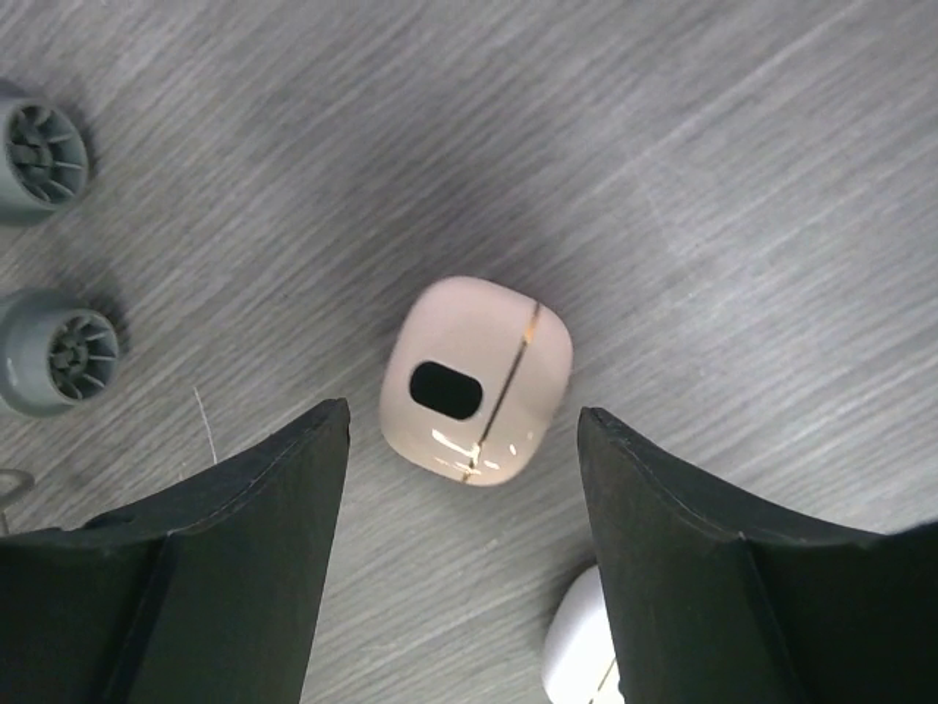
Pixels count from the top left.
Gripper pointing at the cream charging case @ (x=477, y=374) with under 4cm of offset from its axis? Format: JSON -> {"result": true}
